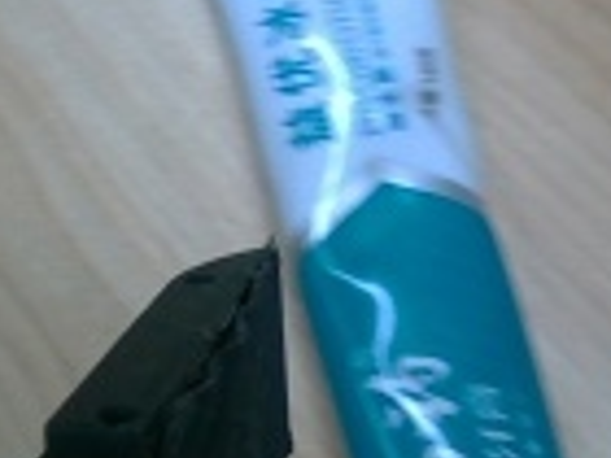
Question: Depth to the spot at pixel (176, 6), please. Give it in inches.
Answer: 7.3 in

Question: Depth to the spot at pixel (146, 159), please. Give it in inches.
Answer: 7.0 in

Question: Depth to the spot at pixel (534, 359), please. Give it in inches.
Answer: 6.0 in

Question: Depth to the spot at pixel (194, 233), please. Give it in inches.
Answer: 6.8 in

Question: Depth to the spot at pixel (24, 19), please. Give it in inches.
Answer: 7.3 in

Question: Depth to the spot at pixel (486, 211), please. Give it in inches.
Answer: 6.8 in

